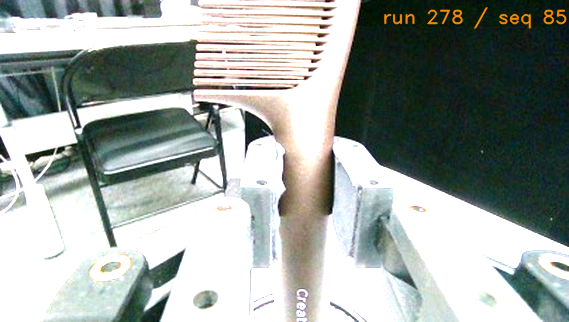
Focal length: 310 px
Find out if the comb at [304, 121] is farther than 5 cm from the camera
Yep
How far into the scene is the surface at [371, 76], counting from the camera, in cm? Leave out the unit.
124.8
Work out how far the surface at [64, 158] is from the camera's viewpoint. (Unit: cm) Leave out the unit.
161.4
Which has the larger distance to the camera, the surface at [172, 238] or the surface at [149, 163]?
surface at [149, 163]
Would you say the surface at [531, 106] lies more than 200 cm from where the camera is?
Nope
